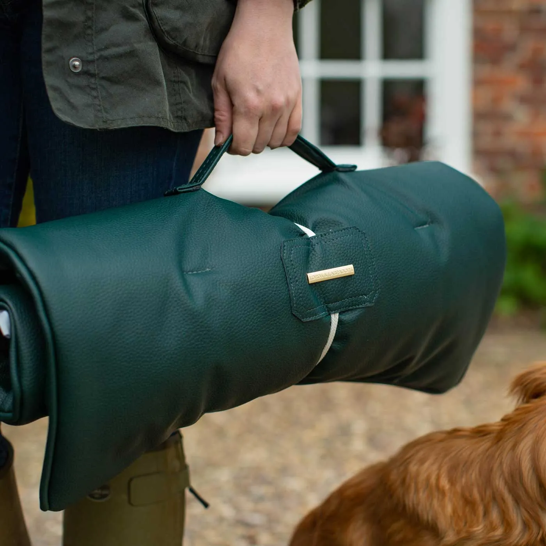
(1) Could you tell me how far apart the green leather flap located at (327, 260) and the leather carry handle located at (297, 148) really are (centimetres)?
Solution: ~16.8 centimetres
(2) Less than 90 centimetres from the camera: is that where the green leather flap located at (327, 260) is?
Solution: no
(3) I need to know: is the leather carry handle over 70 centimetres from the camera?
Solution: yes
(4) Guess how far the gold metal logo plate is from the lens. (Unit: centimetres)
Solution: ~107.5 centimetres
(5) Next: the surface at (171, 421) or the surface at (375, 193), which is closer to the camera?
Solution: the surface at (171, 421)
